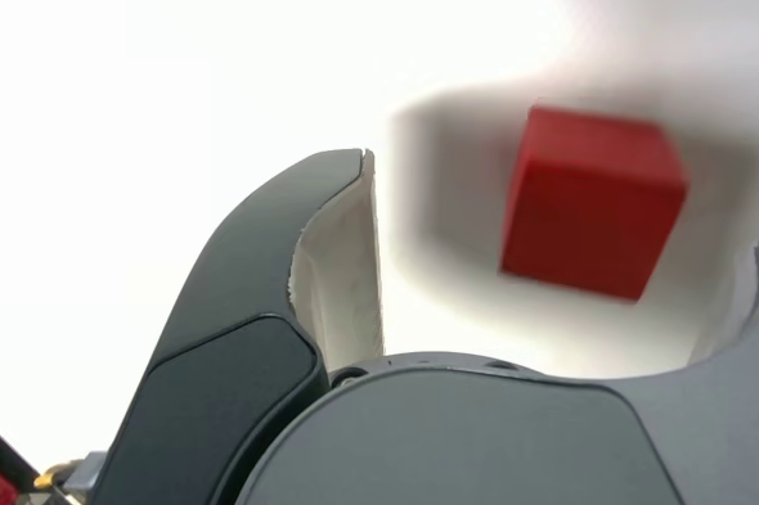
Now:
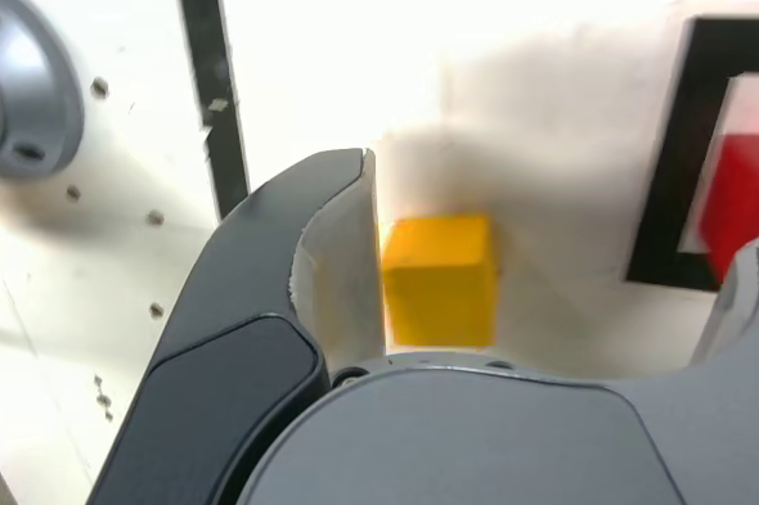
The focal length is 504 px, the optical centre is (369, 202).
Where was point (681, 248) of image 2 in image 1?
out of view
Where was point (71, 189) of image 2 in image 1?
out of view
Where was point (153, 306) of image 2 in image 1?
out of view
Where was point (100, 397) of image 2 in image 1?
out of view
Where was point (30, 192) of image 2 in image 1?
out of view
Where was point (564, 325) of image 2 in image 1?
out of view
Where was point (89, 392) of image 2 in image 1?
out of view
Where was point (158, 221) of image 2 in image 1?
out of view
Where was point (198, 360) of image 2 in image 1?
on the gripper
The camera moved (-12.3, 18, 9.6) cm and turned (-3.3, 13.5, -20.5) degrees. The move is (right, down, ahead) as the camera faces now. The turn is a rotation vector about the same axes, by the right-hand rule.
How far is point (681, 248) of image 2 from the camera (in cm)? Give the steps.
Same point in image 1: out of view, so can't triangulate
Estimated depth ~ 19.9 cm
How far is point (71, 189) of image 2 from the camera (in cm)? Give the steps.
Same point in image 1: out of view, so can't triangulate
Estimated depth ~ 27.3 cm
